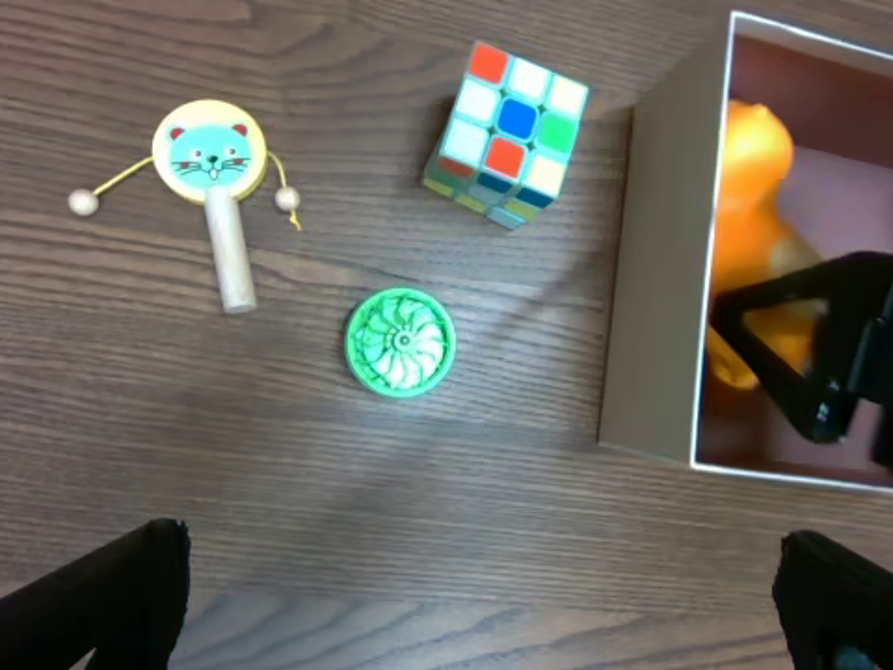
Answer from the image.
(1) What's the distance between the gripper's fingertips and the cube at pixel <497, 164> in centimeters?
Solution: 20.0
(2) The orange toy, left of the hand or right of it?
Solution: right
(3) how much further forward from the gripper tips to the orange toy
(in centimeters)
Solution: 20.2
